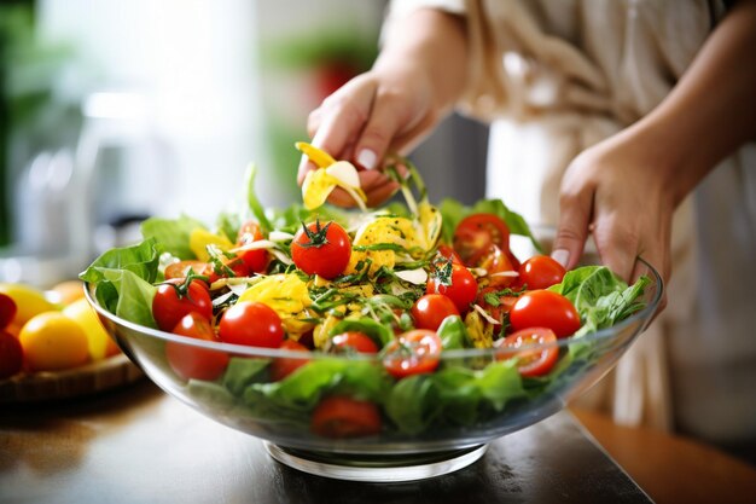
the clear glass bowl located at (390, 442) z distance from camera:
24.4 inches.
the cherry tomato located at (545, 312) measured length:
1.5 inches.
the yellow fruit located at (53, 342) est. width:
1.8 inches.
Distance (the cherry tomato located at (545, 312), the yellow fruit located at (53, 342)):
12.6 inches.
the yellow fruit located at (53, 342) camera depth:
30.7 inches.
